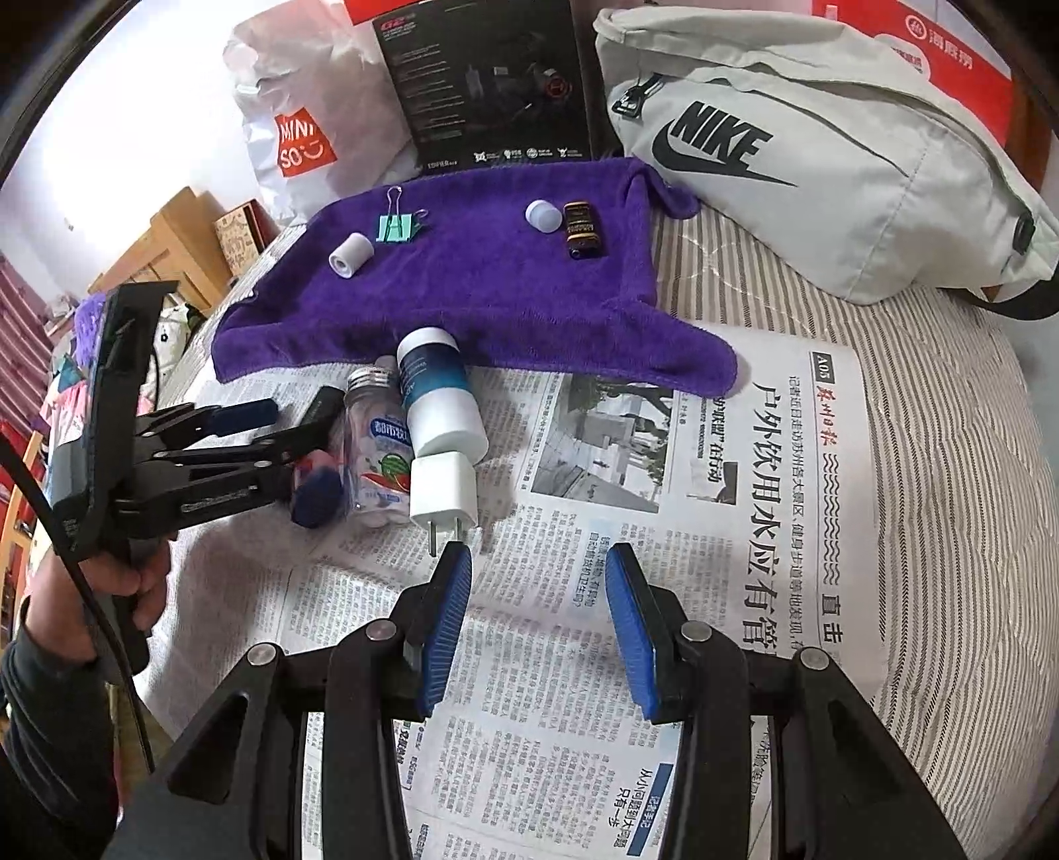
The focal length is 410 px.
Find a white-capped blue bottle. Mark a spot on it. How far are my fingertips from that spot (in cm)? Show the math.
Where the fingertips would meet: at (542, 561), depth ≈ 12.9 cm
White-capped blue bottle: at (439, 401), depth ≈ 18.7 cm
Ahead = object depth - fingertip depth = 18.7 - 12.9 = 5.8 cm
Right of the fingertips ≈ -4.8 cm
Down from the fingertips ≈ -5.9 cm
Straight-line distance = sqrt(ahead^2 + right^2 + down^2) = sqrt(5.8^2 + (-4.8)^2 + (-5.9)^2) = 9.6 cm
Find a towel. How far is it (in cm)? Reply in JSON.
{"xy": [502, 285], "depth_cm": 26.5}
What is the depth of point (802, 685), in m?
0.057
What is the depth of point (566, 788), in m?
0.123
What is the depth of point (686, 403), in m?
0.201
